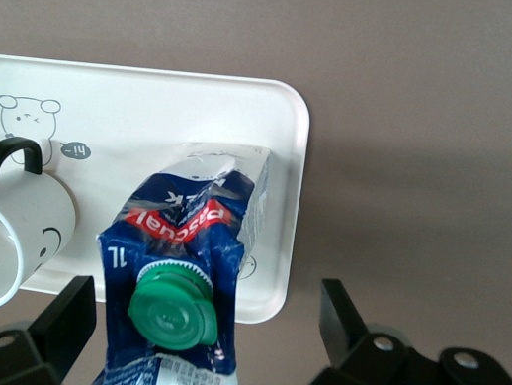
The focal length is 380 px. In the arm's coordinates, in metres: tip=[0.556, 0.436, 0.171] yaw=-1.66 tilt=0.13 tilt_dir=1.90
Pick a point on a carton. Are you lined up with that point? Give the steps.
Carton: pixel (190, 218)
Where the gripper would land: (211, 288)
Offset right in the image: about -0.014 m
Offset up in the image: about 0.022 m
Image right, in the arm's axes = (cos(yaw), sin(yaw)) = (cos(-1.66), sin(-1.66)) = (-0.089, -0.996)
Image up, in the arm's axes = (-sin(yaw), cos(yaw)) = (0.996, -0.089)
Move = offset right * image right + offset up * image up = -0.014 * (-0.089, -0.996) + 0.022 * (0.996, -0.089) = (0.023, 0.012) m
Goal = tip + move = (0.556, 0.436) + (0.023, 0.012) = (0.579, 0.448) m
Distance to move = sqrt(0.023^2 + 0.012^2) = 0.026 m
Lined up (within 0.02 m)? 0.026 >= 0.02, so no
